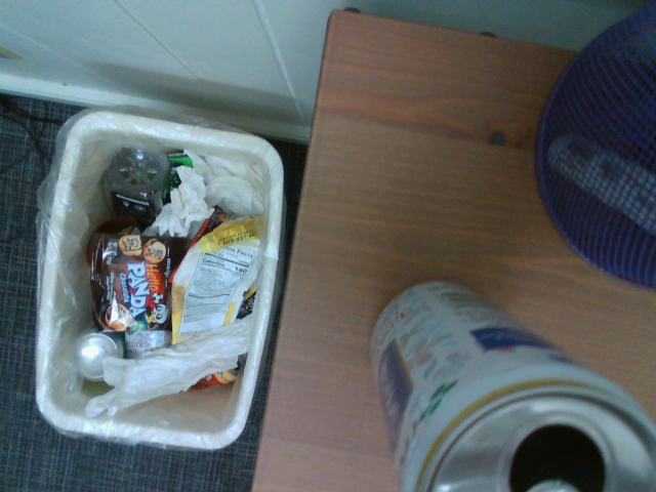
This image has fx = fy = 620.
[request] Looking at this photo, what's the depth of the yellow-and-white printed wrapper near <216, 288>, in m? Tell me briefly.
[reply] The distance from the camera to the yellow-and-white printed wrapper near <216, 288> is 0.667 meters.
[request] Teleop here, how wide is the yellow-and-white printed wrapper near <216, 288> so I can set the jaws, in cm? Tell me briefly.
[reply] The span of the yellow-and-white printed wrapper near <216, 288> from edge to edge is 8.7 centimeters.
